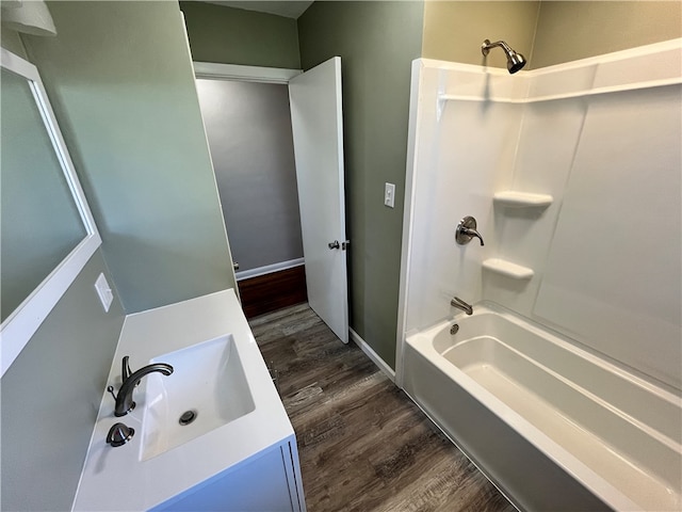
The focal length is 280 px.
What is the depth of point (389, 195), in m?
1.458
